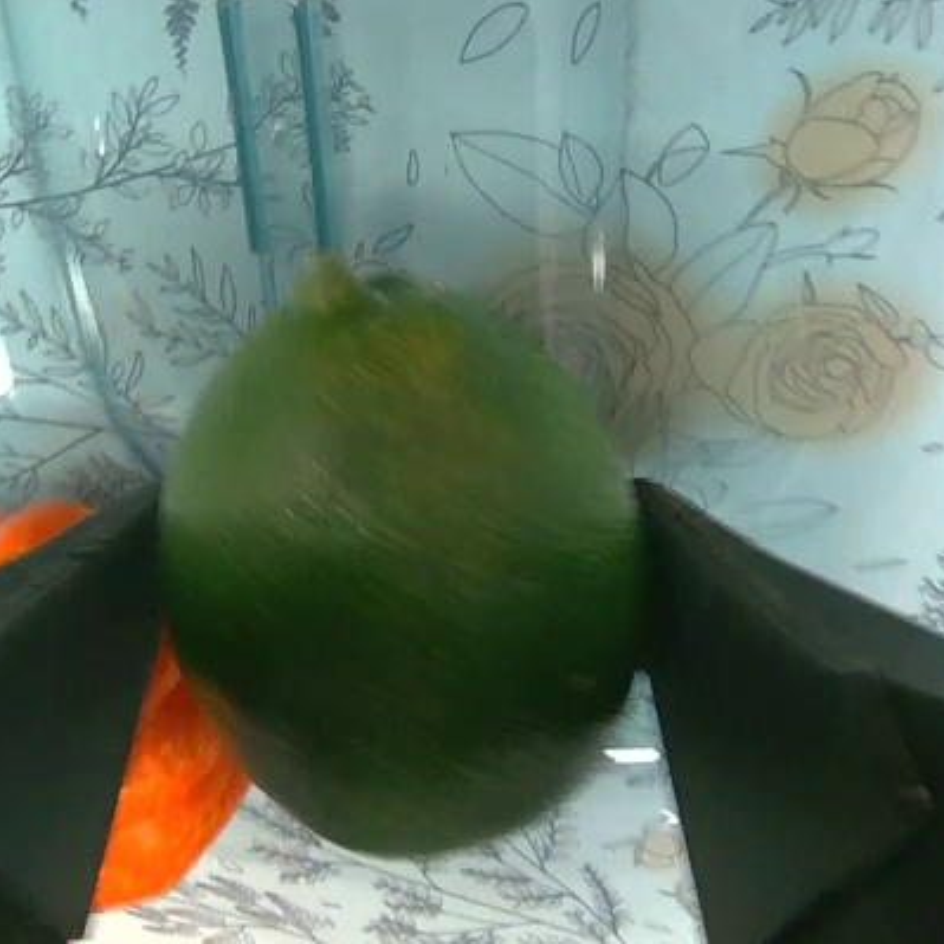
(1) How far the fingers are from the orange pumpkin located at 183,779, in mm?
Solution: 61 mm
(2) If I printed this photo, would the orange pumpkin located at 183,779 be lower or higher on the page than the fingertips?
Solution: lower
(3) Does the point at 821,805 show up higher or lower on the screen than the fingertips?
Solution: lower
